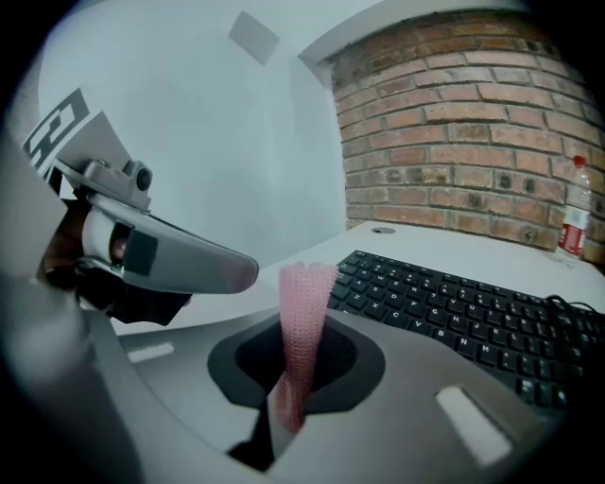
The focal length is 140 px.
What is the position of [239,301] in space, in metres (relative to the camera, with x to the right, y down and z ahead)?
(-0.089, 0.090, 0.183)

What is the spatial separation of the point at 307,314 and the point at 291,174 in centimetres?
45.0

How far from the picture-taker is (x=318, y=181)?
1.535 ft

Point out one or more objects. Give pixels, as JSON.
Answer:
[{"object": "keyboard", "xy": [473, 307]}]

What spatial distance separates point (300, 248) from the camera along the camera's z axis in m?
0.520

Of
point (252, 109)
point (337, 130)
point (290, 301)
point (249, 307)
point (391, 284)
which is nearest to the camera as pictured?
point (290, 301)

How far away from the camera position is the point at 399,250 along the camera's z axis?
25.4 centimetres

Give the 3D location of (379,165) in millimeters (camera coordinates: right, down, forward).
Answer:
(251, -235, 407)

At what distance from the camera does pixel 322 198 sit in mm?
494

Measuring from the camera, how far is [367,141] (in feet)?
1.337

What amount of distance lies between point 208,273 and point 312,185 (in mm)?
444

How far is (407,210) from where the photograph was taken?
0.380m

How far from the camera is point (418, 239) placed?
0.282 meters

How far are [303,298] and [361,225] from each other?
0.428 metres

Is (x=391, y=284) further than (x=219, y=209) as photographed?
No

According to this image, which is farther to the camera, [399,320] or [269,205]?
[269,205]

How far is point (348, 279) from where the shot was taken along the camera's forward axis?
0.152m

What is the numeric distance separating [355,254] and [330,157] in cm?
42.3
